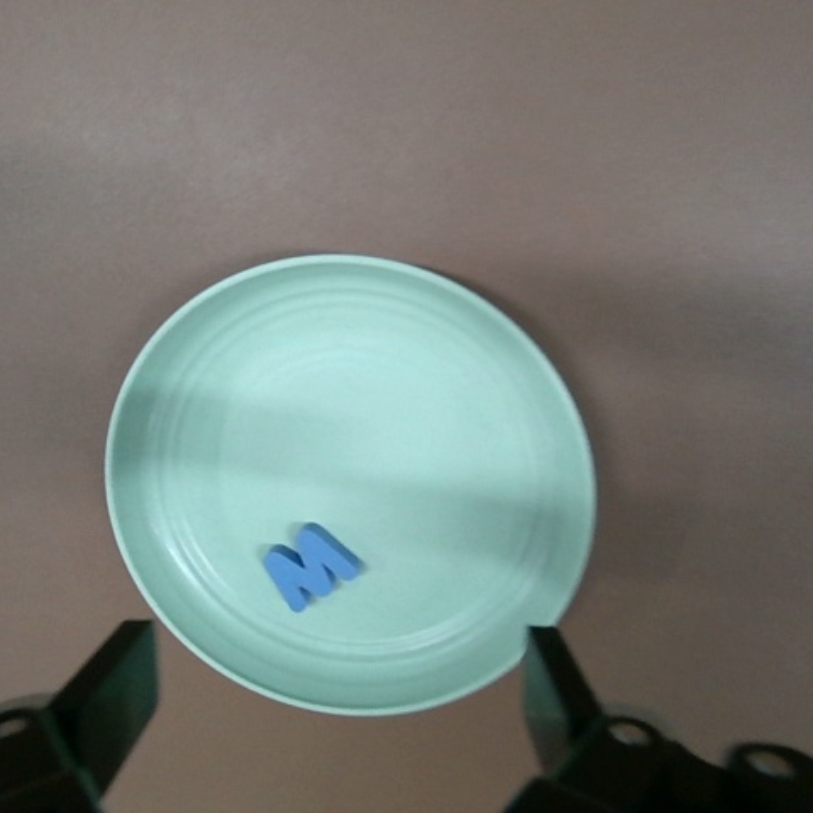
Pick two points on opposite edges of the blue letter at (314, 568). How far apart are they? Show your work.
Physical span: about 2.8 cm
Opposite edges: (296, 540), (329, 592)
Span in pixels = sqrt((329 - 296)^2 + (592 - 540)^2) = 62 px
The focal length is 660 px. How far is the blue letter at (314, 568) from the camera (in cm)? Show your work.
Depth = focal length * physical span / span in pixels = 660 * 2.8 / 62 = 29.8 cm
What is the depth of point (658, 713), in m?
0.306
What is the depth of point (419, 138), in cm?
24.9
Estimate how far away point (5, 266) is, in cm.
28.2
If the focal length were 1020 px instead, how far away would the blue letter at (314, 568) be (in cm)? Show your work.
Depth = focal length * physical span / span in pixels = 1020 * 2.8 / 62 = 46.1 cm
